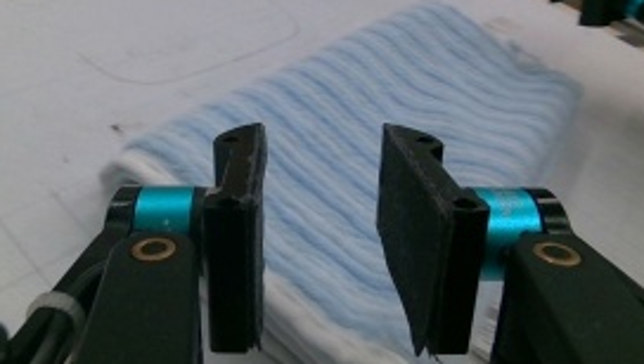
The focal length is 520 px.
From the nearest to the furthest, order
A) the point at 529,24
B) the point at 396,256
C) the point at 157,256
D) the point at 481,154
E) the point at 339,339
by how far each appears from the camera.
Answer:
the point at 157,256 → the point at 396,256 → the point at 339,339 → the point at 481,154 → the point at 529,24

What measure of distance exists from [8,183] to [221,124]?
8.0 cm

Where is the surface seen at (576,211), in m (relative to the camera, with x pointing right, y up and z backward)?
(0.127, -0.014, -0.273)

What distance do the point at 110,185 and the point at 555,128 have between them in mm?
250

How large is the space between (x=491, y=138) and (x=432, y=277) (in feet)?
0.70

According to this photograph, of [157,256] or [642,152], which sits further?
[642,152]

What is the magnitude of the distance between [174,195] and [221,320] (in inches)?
0.83

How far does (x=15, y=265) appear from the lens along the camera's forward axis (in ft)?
0.49

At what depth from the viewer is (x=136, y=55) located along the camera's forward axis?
24.4 centimetres

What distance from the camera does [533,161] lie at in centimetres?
27.7

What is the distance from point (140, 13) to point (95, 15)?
26mm

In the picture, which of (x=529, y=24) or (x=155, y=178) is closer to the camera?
(x=155, y=178)

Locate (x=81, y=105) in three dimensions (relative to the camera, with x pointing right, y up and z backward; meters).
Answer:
(-0.101, 0.032, -0.206)

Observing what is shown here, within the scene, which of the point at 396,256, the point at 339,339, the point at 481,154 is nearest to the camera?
the point at 396,256

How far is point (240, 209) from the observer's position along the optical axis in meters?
0.07

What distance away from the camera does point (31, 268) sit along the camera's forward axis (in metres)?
0.15

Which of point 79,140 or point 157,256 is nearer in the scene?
point 157,256

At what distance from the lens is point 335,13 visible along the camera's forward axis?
0.36m

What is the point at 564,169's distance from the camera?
0.985 ft

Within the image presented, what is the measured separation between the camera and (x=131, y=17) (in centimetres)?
26.7

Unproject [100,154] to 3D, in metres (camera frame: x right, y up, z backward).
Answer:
(-0.085, 0.010, -0.190)

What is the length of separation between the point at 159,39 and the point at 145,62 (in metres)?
0.03

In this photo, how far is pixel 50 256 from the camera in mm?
154
